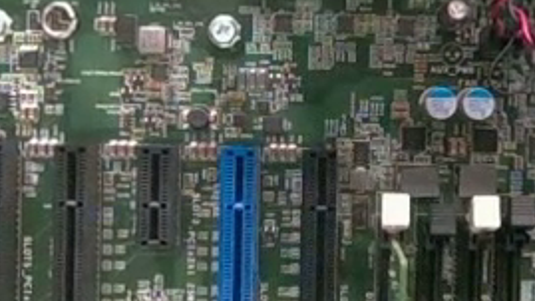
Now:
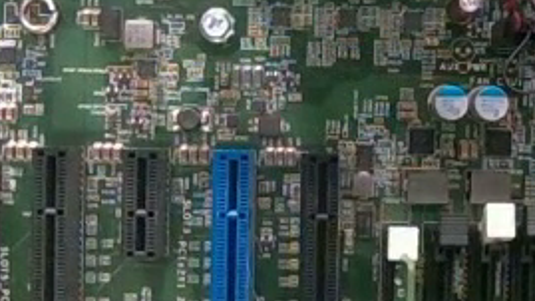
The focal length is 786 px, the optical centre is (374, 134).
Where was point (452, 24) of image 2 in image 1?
[442, 30]
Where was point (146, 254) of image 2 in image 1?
[159, 242]
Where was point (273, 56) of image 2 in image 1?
[276, 60]
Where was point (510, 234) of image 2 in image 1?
[495, 224]
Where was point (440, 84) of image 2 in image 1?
[431, 86]
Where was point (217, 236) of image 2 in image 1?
[225, 226]
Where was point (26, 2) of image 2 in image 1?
[48, 10]
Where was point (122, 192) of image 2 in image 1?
[136, 185]
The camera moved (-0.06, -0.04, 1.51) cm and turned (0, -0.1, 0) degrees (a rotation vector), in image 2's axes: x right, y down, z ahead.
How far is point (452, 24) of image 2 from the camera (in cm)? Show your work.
Match in image 1: (442, 30)
Lens distortion: small
Corrected for the turn = (442, 30) rotated by (0, 0.1, 0) degrees = (443, 30)
Disparity in x = 443 − 452 = -9 px, too small to triangulate
Estimated depth ≈ 19.3 cm
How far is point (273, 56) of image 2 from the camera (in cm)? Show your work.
Match in image 1: (276, 60)
Lens distortion: small
Corrected for the turn = (276, 60) rotated by (0, 0.1, 0) degrees = (277, 60)
Disparity in x = 277 − 273 = 4 px, too small to triangulate
Estimated depth ≈ 19.1 cm
